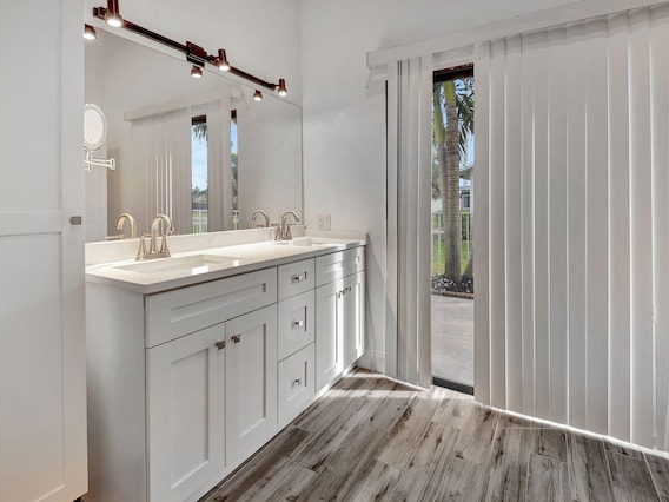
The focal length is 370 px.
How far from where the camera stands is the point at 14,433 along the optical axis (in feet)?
3.69

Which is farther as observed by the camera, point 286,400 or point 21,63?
point 286,400

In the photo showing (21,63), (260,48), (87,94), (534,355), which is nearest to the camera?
(21,63)

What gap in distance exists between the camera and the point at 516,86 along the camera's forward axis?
74.9 inches

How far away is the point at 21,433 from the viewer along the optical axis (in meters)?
1.14

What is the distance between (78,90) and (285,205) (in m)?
1.56

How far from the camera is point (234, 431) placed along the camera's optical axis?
5.05 feet

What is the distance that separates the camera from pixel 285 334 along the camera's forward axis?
183 cm

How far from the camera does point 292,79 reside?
2752mm

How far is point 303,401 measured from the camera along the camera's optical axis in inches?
78.1

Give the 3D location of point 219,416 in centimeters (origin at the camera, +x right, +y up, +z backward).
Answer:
(-44, -64, -147)

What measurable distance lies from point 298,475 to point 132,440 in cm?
70

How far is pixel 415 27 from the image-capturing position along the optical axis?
2.32 m

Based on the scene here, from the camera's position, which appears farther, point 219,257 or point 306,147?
point 306,147

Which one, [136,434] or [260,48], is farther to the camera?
[260,48]

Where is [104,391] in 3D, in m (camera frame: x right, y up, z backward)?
(-0.81, -0.50, -1.35)

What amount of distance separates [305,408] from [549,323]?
1.38 metres

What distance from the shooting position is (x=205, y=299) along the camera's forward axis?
4.62 feet

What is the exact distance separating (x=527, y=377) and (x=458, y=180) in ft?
3.92

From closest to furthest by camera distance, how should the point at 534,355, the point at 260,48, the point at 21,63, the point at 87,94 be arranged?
the point at 21,63 → the point at 87,94 → the point at 534,355 → the point at 260,48

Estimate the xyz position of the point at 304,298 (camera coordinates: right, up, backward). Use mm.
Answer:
(-155, -250, -1960)

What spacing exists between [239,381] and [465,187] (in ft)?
5.46

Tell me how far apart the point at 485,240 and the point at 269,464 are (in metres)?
1.56
